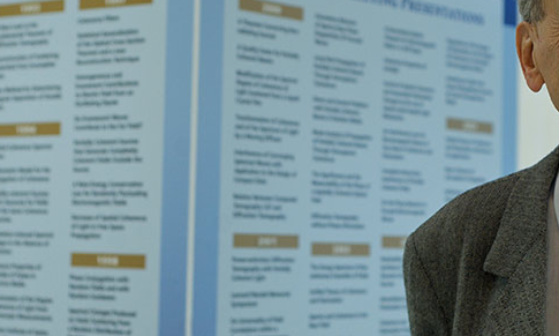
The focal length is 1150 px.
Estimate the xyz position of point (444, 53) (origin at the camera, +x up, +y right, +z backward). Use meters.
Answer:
(0.38, 0.55, -3.80)

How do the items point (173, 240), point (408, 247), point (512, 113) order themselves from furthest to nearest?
point (512, 113) → point (173, 240) → point (408, 247)

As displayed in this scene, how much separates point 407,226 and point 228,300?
0.76m

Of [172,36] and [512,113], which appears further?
[512,113]

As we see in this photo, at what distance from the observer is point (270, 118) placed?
10.8 ft

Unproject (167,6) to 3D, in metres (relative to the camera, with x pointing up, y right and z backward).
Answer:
(0.44, -0.31, -3.17)

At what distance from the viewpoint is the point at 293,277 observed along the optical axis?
132 inches

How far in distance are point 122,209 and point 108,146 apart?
19 centimetres

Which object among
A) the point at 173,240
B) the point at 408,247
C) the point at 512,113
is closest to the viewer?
the point at 408,247

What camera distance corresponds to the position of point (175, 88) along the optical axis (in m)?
3.14

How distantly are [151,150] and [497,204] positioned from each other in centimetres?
148

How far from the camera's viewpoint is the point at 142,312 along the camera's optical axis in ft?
10.4

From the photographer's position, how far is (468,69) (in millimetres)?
3878

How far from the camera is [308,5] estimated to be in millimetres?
3426

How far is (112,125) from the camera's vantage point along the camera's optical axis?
325 centimetres

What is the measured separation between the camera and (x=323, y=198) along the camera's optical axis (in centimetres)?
344

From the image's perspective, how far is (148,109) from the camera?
10.4 feet

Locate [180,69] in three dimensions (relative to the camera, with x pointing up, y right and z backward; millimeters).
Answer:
(266, -269, -3134)

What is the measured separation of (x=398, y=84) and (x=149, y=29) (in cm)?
88

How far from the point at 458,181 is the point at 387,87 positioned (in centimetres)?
45

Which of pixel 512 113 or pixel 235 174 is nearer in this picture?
pixel 235 174

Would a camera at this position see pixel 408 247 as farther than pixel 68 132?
No

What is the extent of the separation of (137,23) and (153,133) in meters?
0.31
